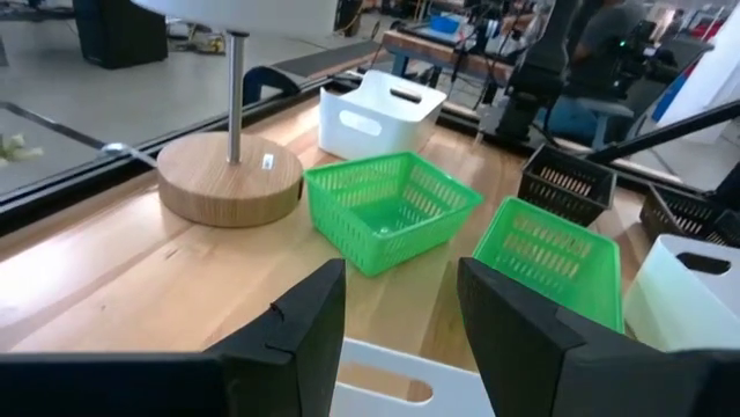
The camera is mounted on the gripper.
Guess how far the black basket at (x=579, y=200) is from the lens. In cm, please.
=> 45.8 centimetres
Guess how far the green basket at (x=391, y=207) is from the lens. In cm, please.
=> 44.1 centimetres
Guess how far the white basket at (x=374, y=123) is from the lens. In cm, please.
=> 47.4 centimetres
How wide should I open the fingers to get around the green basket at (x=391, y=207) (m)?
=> 0.169 metres
